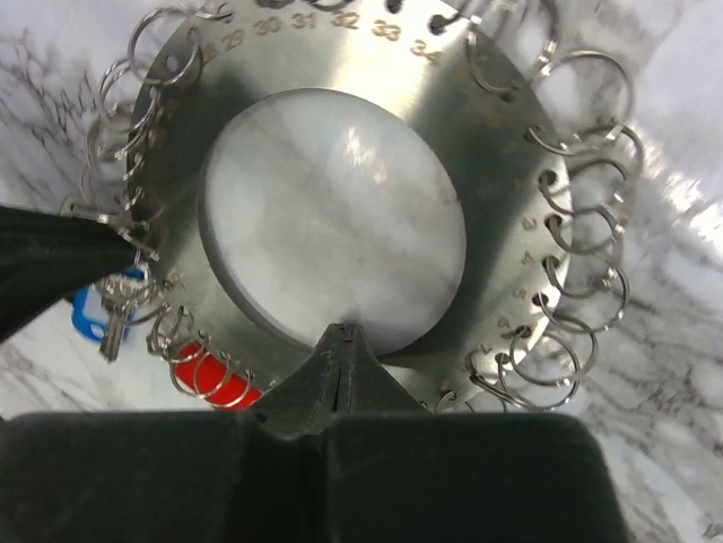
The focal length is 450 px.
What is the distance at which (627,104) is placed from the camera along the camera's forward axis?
10.1cm

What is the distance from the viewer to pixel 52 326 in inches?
8.12

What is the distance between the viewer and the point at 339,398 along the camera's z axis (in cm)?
8.8

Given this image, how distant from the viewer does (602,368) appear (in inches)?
5.09

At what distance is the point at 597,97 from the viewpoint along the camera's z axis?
0.337ft

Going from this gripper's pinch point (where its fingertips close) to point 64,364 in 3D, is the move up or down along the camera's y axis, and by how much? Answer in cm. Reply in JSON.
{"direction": "down", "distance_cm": 2.5}

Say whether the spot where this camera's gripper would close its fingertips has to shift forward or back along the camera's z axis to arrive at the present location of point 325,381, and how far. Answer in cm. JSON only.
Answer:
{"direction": "back", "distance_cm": 5.5}

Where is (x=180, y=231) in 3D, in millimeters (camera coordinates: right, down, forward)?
(-64, -15, 154)

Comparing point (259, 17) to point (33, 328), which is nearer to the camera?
point (259, 17)

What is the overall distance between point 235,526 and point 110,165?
6.11 inches

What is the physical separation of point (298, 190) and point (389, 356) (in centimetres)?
6.2

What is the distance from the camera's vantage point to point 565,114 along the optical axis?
0.348 ft

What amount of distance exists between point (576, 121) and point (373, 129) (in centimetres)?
5.1

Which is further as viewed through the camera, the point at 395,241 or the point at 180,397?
the point at 180,397

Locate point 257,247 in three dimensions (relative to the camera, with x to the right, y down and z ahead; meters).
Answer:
(-0.036, -0.009, 0.150)

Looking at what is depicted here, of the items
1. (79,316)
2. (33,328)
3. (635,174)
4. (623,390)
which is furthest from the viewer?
(33,328)

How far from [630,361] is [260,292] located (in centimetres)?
11.9

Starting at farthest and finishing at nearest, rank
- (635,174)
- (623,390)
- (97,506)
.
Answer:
(623,390) > (635,174) > (97,506)

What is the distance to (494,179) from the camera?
0.379ft

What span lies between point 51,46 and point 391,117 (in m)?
0.117

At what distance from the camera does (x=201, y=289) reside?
161mm

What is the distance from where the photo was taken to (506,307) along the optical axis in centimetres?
12.7

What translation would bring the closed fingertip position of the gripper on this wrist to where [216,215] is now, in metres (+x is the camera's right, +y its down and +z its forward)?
(-0.044, -0.039, 0.001)

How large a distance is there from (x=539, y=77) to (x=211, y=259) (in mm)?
117

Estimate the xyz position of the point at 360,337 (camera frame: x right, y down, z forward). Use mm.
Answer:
(-1, 18, 126)

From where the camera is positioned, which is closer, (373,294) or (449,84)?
(449,84)

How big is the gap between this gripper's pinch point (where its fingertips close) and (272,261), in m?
0.034
